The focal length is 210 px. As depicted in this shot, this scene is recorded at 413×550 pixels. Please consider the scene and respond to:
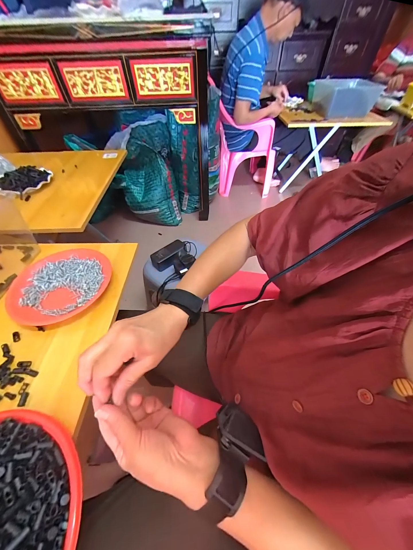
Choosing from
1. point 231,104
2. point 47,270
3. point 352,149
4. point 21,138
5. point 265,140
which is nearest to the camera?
point 47,270

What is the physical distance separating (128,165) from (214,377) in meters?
1.282

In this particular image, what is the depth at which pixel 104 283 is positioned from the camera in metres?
0.437

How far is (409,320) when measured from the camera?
0.579 feet

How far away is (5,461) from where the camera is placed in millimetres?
246

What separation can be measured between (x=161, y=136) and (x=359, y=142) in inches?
71.11

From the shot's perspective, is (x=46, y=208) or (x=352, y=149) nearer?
(x=46, y=208)

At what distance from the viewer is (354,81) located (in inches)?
52.96

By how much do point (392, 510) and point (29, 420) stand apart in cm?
38.9

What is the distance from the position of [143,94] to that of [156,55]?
0.488ft

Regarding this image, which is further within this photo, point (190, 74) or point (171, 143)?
point (171, 143)

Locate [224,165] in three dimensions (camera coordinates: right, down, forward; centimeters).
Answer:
(13.3, -82.4, 156.4)

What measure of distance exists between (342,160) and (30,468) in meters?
2.742

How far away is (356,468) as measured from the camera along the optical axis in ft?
0.556

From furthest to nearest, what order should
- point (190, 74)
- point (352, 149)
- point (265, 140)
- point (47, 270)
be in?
point (352, 149), point (265, 140), point (190, 74), point (47, 270)

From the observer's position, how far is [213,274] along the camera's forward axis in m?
0.342

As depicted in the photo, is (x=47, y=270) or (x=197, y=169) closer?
(x=47, y=270)

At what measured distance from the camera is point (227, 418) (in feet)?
0.762

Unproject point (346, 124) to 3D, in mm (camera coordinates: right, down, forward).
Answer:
(837, -902, 1241)

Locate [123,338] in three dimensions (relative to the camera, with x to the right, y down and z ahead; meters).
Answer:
(-0.091, 0.070, 0.229)

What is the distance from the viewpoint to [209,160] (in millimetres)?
1281

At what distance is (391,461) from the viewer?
15.9cm

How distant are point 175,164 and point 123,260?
109.7cm
